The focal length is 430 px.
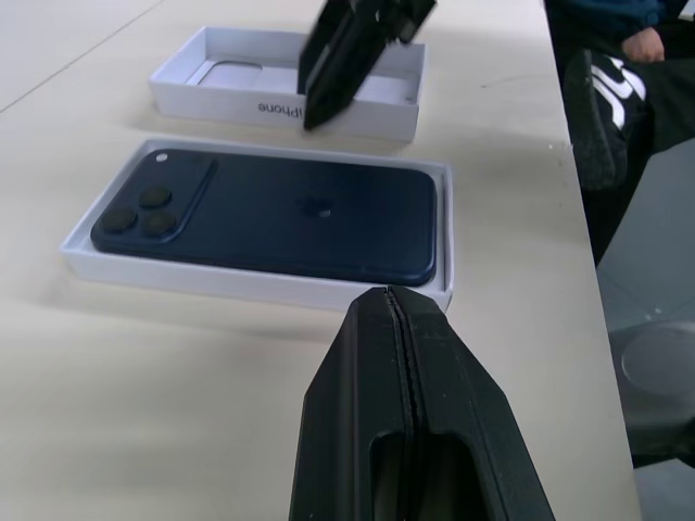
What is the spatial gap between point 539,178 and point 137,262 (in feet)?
0.712

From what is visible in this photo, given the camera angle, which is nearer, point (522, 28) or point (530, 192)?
point (530, 192)

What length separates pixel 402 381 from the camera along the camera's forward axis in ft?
0.208

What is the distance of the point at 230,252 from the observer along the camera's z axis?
0.174 m

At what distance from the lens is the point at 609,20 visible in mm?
896

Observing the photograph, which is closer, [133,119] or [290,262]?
[290,262]

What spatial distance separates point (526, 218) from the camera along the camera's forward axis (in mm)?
225

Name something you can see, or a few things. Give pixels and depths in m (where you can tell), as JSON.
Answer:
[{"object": "phone", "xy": [273, 214]}, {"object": "shallow white box", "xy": [250, 284], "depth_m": 0.174}]

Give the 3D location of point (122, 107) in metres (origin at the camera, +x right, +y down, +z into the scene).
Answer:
(-0.149, -0.104, 0.280)

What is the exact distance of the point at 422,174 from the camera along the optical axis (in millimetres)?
212

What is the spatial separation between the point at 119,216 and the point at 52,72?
0.207 meters

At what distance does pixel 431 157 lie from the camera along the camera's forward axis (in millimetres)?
256

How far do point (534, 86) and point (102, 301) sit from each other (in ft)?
1.070

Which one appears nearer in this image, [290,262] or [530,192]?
[290,262]

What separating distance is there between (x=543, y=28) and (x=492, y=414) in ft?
1.526

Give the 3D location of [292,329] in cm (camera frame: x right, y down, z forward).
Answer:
(-2.2, 2.6, 17.3)

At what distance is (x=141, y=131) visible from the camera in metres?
0.263

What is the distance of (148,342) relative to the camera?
0.551 feet
